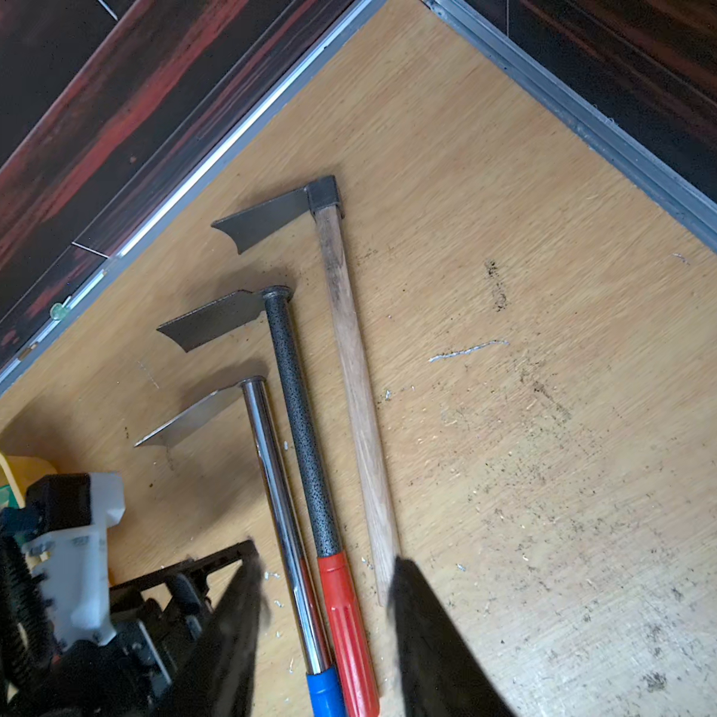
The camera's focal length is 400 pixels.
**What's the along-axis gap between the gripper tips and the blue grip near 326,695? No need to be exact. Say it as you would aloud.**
eleven centimetres

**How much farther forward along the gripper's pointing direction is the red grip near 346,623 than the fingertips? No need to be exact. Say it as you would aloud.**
fourteen centimetres

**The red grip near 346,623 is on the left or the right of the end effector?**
right

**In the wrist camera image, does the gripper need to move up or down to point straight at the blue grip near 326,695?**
down

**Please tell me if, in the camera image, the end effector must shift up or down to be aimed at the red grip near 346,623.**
down

